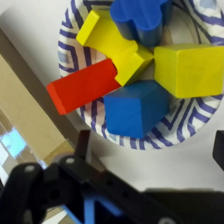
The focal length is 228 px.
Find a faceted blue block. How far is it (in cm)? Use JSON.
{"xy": [136, 107], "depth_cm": 15.1}
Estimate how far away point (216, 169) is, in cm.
20.9
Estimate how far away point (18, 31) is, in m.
0.287
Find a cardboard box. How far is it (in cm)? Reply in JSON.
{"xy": [1, 84], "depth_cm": 23.5}
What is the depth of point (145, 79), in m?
0.201
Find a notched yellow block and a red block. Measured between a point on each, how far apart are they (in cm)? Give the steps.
Notched yellow block: at (109, 35), depth ≈ 18.9 cm
Red block: at (84, 86), depth ≈ 18.9 cm
Gap across the image ≈ 4.7 cm
Depth gap = 18.9 − 18.9 = 0.0 cm
Total distance = √(gap across the image² + depth gap²) = √(4.7² + 0.0²) = 4.7 cm
